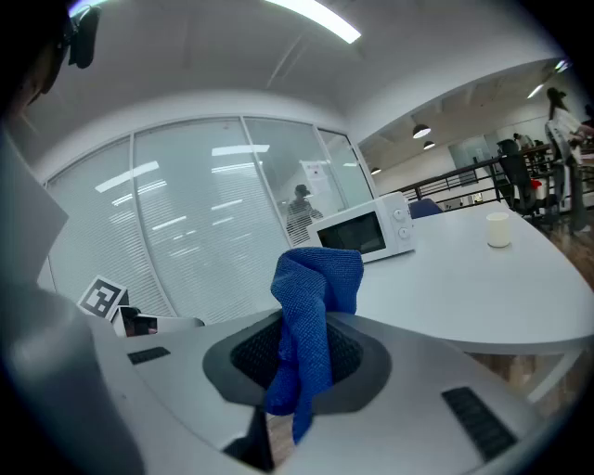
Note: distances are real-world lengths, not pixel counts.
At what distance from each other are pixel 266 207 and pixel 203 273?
0.696 metres

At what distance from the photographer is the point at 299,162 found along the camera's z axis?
1382mm

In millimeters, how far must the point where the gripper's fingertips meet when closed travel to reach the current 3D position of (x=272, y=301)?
1094

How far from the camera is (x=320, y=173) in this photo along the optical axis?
5.034ft

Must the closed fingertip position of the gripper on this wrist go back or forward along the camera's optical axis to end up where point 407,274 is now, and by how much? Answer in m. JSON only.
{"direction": "forward", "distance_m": 0.267}

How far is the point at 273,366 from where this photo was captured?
7.8cm

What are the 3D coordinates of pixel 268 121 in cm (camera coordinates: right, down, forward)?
(-33.5, -124.3, 122.5)

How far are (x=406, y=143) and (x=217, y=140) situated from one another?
355.6 cm

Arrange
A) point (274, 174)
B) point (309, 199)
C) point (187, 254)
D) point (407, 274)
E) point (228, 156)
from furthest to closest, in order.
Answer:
point (309, 199) > point (274, 174) > point (228, 156) > point (187, 254) > point (407, 274)

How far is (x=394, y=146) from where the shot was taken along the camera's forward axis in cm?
242.7

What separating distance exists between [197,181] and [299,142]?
3.791 ft

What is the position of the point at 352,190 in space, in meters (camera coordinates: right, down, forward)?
(0.728, -0.669, 1.838)

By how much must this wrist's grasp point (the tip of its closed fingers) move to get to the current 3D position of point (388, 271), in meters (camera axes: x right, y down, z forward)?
(0.325, 0.066, 0.344)

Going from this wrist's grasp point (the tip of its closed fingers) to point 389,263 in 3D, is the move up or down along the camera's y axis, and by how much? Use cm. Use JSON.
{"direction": "down", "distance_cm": 4.8}

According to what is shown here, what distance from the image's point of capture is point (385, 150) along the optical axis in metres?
2.575

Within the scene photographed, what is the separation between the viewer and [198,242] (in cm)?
83.1

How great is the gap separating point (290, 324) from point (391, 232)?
0.542m

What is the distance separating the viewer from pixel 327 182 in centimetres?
157.3

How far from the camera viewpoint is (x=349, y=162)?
6.301 feet

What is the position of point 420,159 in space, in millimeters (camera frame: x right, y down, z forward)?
(2702, -1778, 2308)

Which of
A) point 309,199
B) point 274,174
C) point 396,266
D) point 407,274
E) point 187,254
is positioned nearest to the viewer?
point 407,274

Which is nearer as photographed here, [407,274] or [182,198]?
[407,274]

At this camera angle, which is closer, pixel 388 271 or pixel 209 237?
pixel 388 271

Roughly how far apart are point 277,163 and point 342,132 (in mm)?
1508

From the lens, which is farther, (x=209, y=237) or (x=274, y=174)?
(x=274, y=174)

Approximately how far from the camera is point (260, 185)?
3.697 ft

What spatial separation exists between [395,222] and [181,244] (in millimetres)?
1189
